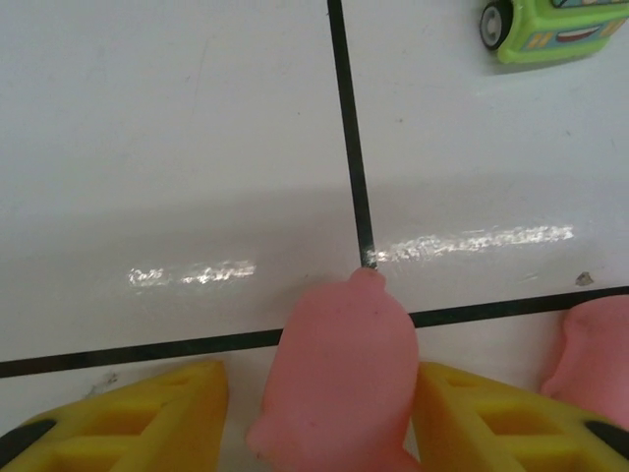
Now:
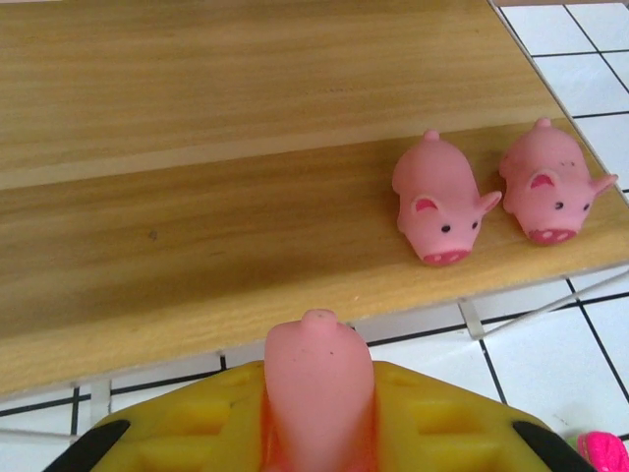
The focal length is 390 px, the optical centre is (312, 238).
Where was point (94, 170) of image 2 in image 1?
out of view
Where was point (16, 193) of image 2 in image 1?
out of view
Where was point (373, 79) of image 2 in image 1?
out of view
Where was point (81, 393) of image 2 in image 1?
out of view
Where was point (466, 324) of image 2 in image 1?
out of view
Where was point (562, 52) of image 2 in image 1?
out of view
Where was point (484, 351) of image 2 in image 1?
out of view
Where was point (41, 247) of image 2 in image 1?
out of view
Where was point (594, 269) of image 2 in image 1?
out of view
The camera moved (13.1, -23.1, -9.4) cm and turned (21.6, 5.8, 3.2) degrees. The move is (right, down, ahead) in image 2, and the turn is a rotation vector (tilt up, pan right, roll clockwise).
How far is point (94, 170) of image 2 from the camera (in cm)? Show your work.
Same point in image 1: out of view, so can't triangulate
Estimated depth ≈ 15.8 cm
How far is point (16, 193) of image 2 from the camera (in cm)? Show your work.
Same point in image 1: out of view, so can't triangulate
Estimated depth ≈ 15.0 cm
